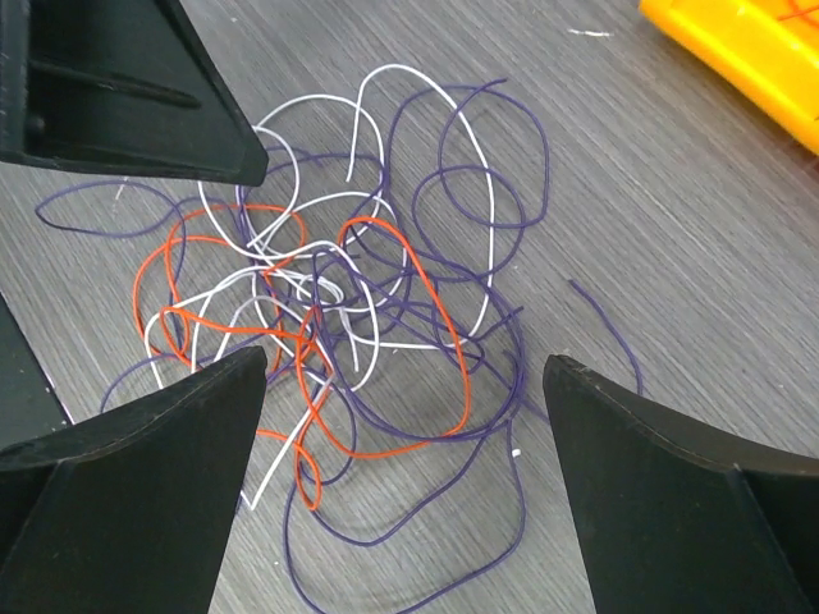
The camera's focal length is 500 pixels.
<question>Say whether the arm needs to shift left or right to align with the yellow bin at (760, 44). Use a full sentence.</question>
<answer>Measured against the claw, the yellow bin at (760, 44) lies right.</answer>
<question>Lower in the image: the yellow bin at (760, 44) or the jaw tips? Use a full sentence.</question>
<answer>The jaw tips are lower in the image.</answer>
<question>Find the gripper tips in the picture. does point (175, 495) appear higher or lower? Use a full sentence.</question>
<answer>In the picture, point (175, 495) appears lower than the gripper tips.</answer>
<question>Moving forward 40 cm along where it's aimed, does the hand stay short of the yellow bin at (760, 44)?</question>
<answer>No</answer>
